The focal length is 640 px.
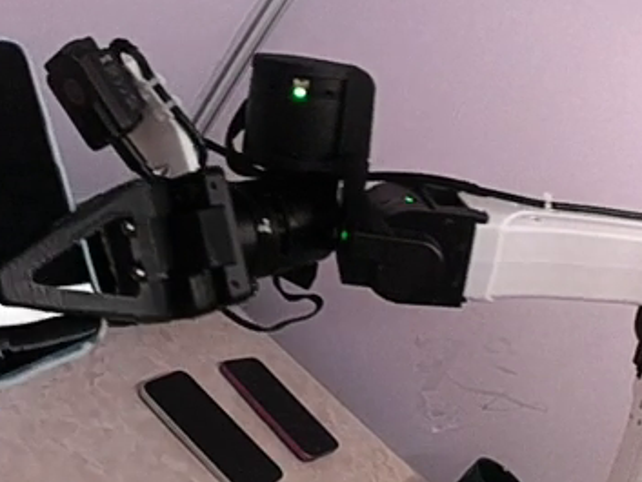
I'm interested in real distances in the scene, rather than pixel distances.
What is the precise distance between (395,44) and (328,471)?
544mm

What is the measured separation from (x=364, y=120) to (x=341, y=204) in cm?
4.8

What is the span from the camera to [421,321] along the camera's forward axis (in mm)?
828

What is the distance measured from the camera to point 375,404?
854 mm

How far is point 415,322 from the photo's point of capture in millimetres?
830

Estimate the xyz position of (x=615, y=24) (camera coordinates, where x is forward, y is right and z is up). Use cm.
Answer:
(71.5, 37.0, 26.8)

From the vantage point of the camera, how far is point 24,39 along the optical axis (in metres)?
0.598

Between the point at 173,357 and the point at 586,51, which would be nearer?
the point at 173,357

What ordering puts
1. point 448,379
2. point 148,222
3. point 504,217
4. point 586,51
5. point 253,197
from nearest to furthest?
point 148,222 < point 253,197 < point 504,217 < point 586,51 < point 448,379

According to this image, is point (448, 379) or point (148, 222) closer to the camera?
point (148, 222)

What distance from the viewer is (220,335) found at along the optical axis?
74.4 centimetres

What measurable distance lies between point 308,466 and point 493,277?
35.1cm

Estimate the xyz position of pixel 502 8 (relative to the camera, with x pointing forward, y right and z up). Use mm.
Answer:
(771, 238, 297)

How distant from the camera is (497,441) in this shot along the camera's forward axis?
787mm

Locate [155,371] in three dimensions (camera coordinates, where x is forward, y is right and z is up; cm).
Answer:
(60.3, -16.0, -12.8)

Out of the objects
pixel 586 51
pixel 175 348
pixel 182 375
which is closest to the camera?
pixel 182 375

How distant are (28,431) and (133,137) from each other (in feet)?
0.866

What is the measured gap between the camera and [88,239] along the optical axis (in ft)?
0.907

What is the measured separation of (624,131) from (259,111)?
55.7 cm

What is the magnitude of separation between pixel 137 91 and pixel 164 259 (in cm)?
8.7

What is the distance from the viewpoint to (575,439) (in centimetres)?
74.7

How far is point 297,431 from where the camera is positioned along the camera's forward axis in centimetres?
64.9

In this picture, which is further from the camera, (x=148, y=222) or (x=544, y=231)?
(x=544, y=231)
